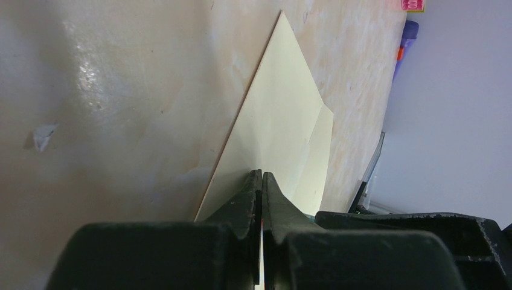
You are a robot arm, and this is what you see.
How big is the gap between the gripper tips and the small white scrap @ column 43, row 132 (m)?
0.104
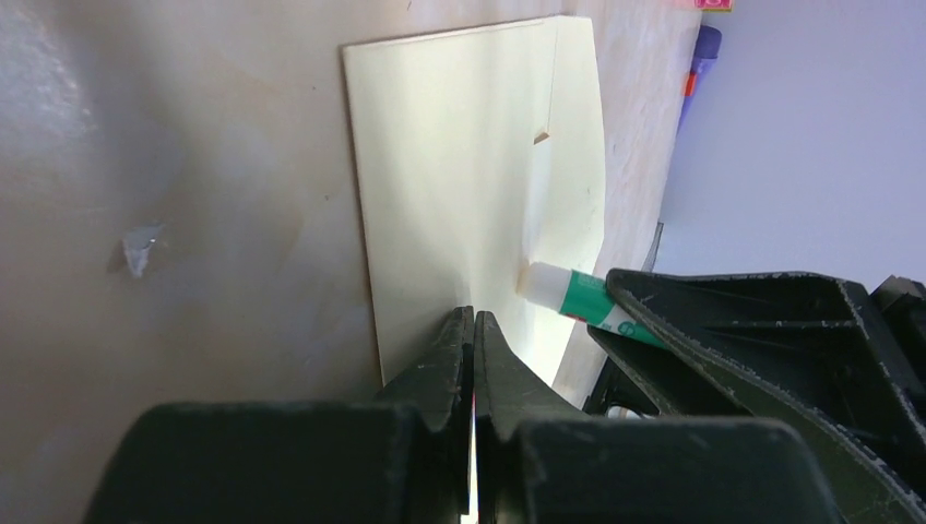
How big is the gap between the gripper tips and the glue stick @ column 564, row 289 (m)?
0.055
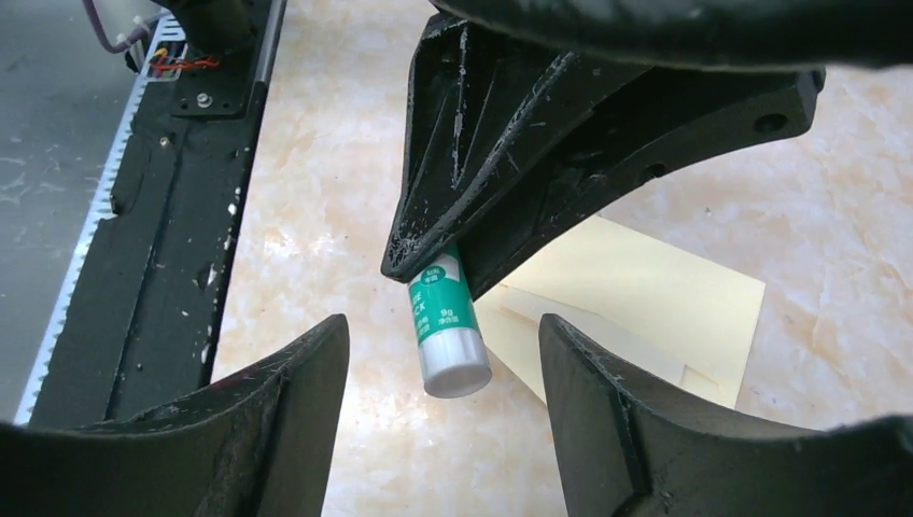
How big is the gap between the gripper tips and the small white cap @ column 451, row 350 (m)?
0.023
